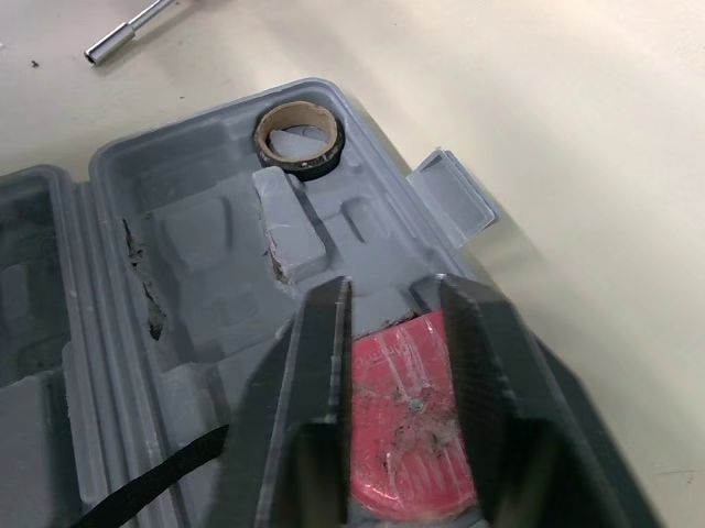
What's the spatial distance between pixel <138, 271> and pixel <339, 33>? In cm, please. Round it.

19 centimetres

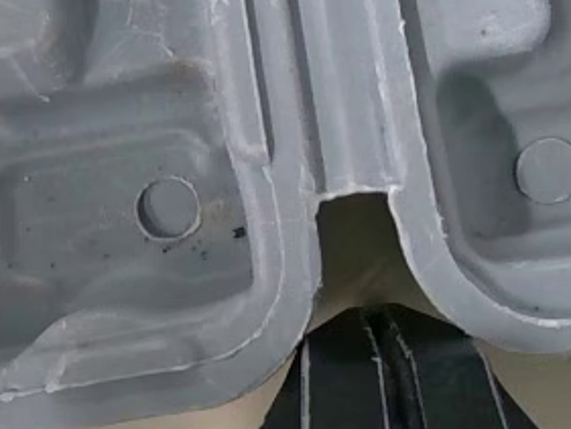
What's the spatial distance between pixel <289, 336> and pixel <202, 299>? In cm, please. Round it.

2 centimetres

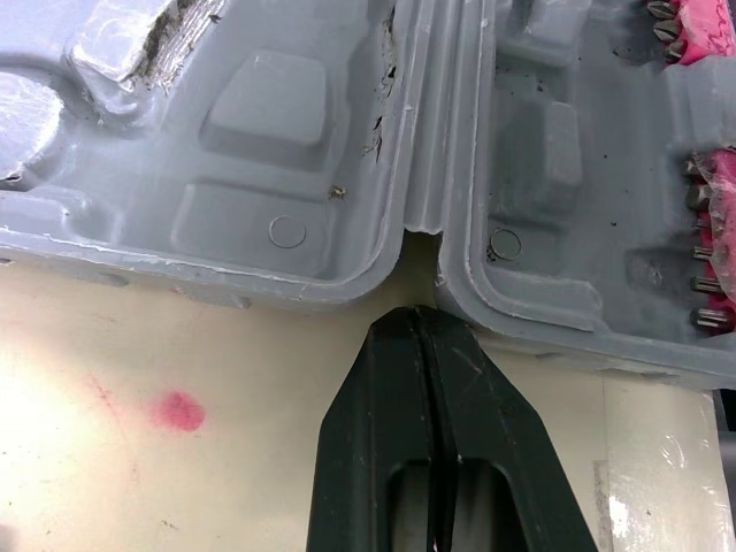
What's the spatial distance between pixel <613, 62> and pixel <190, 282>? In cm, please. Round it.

12 centimetres

